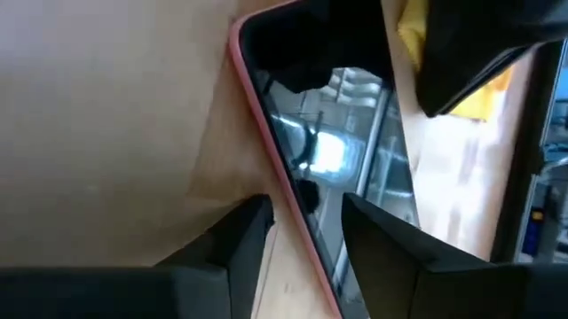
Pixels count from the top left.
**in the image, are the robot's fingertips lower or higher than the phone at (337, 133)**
lower

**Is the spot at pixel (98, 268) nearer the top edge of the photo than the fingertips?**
no

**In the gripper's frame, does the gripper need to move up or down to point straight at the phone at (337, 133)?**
up

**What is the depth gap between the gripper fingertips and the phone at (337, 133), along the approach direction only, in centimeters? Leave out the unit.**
1.6

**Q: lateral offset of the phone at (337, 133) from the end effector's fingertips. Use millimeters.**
right by 11

